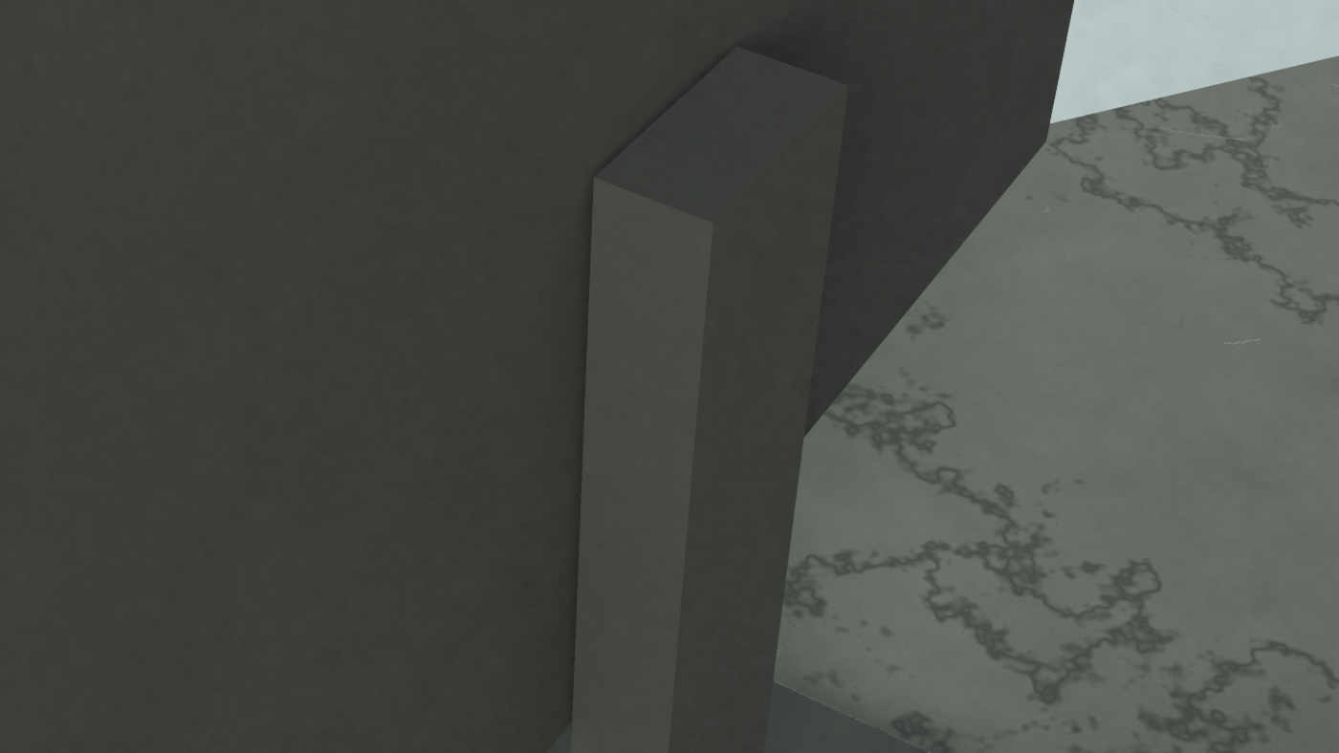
the spot at pixel (756, 618) depth (meters) ... 0.51
farther item, the spot at pixel (952, 613) vs the spot at pixel (820, 95) ... spot at pixel (952, 613)
deeper of the spot at pixel (1293, 7) and the spot at pixel (767, 25) ... spot at pixel (1293, 7)
the spot at pixel (735, 192) compared to the spot at pixel (798, 437), nearer ... spot at pixel (735, 192)
